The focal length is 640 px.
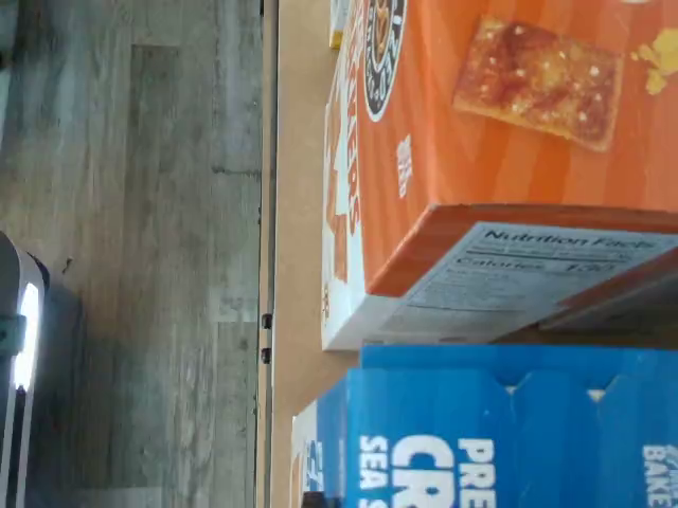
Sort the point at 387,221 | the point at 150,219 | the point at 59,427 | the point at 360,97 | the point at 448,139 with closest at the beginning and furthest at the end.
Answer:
the point at 448,139 < the point at 387,221 < the point at 360,97 < the point at 59,427 < the point at 150,219

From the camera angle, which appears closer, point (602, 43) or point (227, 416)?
point (602, 43)

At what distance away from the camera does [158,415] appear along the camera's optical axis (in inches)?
38.44

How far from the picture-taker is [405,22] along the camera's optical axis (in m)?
0.153

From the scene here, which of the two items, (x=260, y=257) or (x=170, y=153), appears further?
(x=170, y=153)

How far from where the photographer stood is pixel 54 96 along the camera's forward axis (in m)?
1.093

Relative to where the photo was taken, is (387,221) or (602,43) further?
(387,221)

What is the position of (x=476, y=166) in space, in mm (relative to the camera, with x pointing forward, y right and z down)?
(127, 26, -20)

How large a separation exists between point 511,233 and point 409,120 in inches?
1.37

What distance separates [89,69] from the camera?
1117 millimetres

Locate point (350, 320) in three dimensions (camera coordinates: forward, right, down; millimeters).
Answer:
(244, 1, 21)

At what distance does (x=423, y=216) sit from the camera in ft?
0.439

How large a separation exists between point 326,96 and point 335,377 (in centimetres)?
15.9

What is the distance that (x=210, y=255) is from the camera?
3.474ft

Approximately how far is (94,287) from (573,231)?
38.82 inches

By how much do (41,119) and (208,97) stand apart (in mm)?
276

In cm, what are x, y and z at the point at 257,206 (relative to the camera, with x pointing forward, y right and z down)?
(109.5, -15.5, -10.1)

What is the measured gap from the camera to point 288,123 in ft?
1.172

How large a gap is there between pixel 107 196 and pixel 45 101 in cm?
20.3

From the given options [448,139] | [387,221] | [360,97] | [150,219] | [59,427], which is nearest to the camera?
[448,139]

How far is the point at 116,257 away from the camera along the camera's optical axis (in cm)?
103.3

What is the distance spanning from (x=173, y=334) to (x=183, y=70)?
0.475 m

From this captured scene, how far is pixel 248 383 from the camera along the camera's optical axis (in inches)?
39.80
